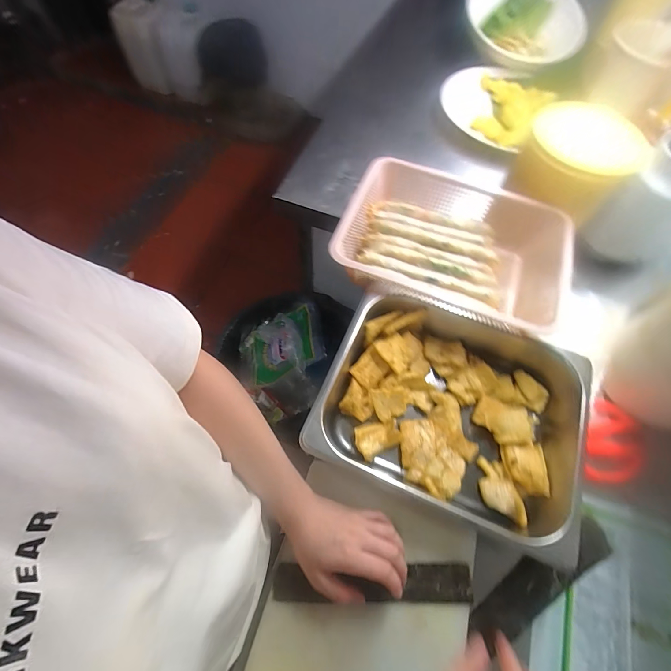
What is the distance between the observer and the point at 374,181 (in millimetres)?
558

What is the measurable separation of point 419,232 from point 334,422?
0.33 meters

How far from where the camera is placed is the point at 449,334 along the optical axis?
50.8 centimetres

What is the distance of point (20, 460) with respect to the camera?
0.15m

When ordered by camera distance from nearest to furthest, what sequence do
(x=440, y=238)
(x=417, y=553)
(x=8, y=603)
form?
(x=8, y=603), (x=417, y=553), (x=440, y=238)

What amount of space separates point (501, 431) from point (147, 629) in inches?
16.63

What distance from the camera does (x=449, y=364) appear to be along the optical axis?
0.50 metres

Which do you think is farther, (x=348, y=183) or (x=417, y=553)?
(x=348, y=183)

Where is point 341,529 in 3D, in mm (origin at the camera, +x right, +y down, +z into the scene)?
(6, 206, 358)

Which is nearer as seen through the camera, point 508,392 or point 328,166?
point 508,392

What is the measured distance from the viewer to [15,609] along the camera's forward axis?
5.44 inches

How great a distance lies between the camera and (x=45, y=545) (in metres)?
0.16

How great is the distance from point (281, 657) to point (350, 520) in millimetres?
145

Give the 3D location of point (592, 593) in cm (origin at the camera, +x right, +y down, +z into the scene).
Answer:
(30.0, 30.2, 39.3)

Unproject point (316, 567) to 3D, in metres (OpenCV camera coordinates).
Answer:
(-0.020, 0.240, 0.347)

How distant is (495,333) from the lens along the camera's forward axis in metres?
0.48

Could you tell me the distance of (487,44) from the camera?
79.6 centimetres

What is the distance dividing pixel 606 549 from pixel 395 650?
11.09 inches

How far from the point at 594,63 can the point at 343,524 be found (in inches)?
42.39

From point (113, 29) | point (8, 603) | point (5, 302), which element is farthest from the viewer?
point (113, 29)

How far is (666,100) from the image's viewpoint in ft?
2.25

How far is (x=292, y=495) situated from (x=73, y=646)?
0.23 meters

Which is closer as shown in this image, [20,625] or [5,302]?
[20,625]
